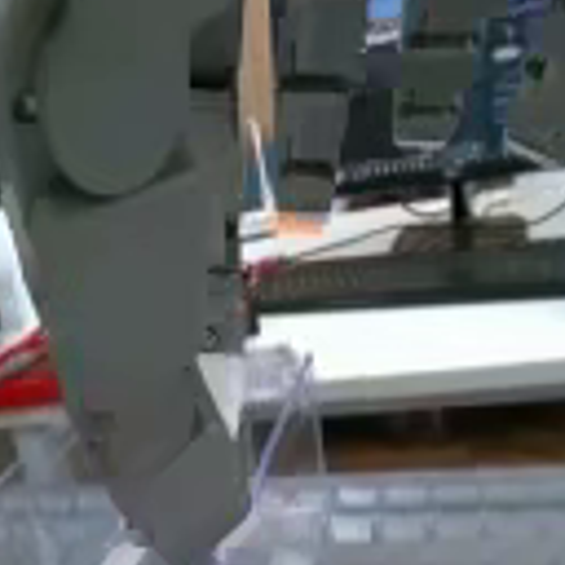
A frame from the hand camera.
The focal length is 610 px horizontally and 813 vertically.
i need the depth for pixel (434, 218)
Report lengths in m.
Around 1.065 m.

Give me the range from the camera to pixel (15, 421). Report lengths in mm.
681 mm or so.

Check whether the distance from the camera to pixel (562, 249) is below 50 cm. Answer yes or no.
no

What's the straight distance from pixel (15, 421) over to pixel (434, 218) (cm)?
The distance is about 71.5 cm.

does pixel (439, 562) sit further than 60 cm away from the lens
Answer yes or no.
no

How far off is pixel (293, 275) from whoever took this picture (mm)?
I'd say 896 mm.

